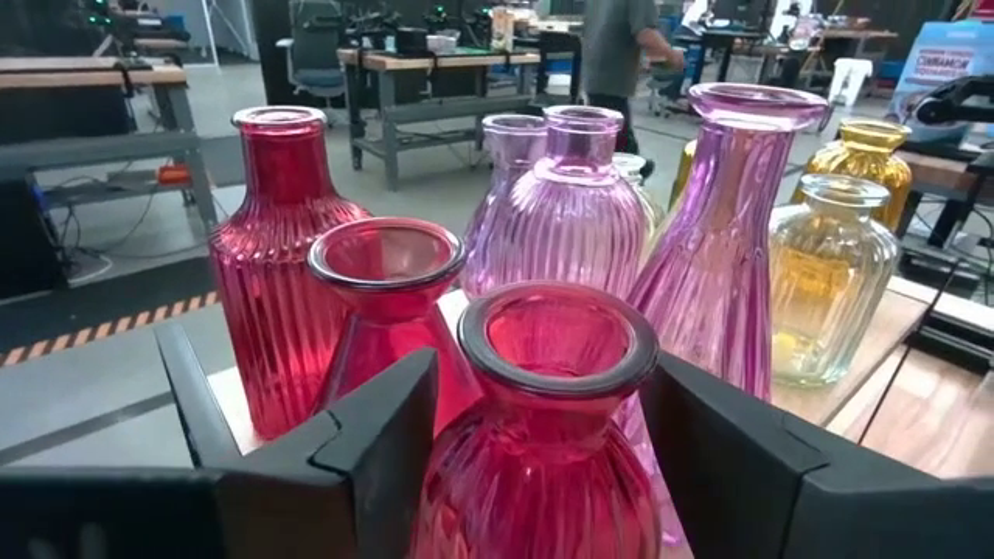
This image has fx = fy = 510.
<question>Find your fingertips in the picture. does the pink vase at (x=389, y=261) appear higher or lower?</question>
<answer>Higher</answer>
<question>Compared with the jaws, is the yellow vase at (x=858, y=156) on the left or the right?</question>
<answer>Right</answer>
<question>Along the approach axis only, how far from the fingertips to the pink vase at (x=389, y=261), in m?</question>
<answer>0.040 m</answer>
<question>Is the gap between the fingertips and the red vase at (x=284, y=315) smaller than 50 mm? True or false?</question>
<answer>False</answer>
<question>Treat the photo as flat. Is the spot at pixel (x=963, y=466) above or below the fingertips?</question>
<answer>Below</answer>
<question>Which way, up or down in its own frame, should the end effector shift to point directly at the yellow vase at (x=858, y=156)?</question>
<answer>Up</answer>
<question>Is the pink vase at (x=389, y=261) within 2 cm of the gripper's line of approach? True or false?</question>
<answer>False</answer>
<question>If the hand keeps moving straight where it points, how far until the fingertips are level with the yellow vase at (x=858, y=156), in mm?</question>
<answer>187 mm</answer>
